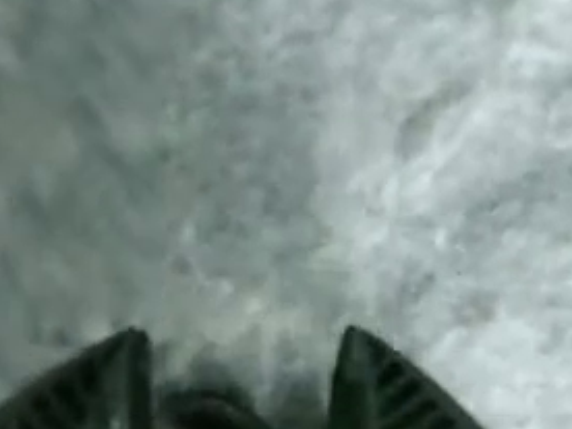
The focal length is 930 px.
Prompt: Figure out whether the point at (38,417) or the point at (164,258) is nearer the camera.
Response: That's the point at (38,417).

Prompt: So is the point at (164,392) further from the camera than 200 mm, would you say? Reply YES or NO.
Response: NO

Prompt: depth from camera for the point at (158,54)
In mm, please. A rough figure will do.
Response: Depth: 133 mm.

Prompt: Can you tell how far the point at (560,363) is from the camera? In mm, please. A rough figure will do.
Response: Looks like 139 mm.

